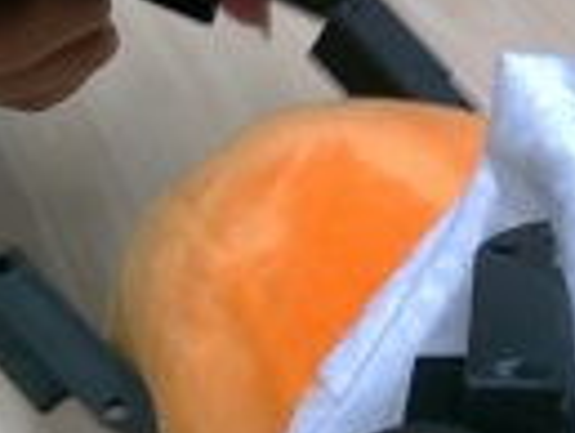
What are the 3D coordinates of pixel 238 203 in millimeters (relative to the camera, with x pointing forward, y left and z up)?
(135, 6, 2)

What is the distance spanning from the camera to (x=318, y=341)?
115 millimetres

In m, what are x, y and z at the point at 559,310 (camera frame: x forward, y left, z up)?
(0.081, -0.023, -0.008)

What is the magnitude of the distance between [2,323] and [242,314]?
0.05m

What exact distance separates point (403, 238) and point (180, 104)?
212 millimetres

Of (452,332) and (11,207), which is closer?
(452,332)

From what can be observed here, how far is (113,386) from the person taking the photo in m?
0.15

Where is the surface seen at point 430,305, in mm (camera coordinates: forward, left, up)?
(102, -15, -9)

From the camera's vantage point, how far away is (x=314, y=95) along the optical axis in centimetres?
32.6

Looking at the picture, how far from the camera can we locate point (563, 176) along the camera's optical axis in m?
0.09

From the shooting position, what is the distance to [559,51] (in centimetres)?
34.1

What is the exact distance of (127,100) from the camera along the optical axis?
0.33 metres

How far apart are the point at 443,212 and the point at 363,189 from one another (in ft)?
0.04

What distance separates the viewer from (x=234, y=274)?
0.416 feet

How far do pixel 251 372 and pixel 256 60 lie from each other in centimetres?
23.5

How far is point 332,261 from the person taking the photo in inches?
4.83

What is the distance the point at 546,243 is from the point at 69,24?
0.482ft

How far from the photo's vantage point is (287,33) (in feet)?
1.15

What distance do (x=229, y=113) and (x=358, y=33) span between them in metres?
0.14
